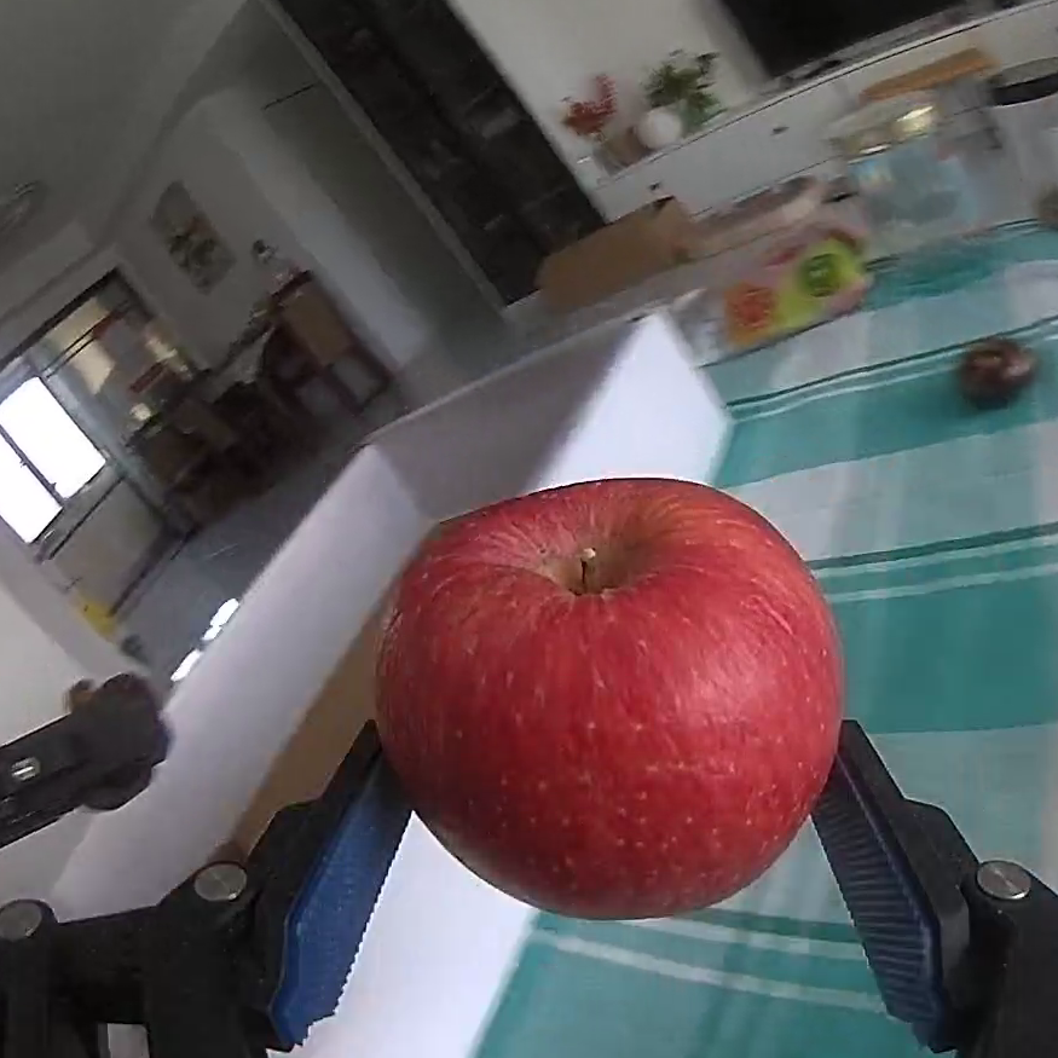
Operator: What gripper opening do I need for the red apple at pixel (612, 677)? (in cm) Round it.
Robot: It's about 6 centimetres across.
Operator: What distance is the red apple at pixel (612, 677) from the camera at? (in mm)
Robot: 84 millimetres.
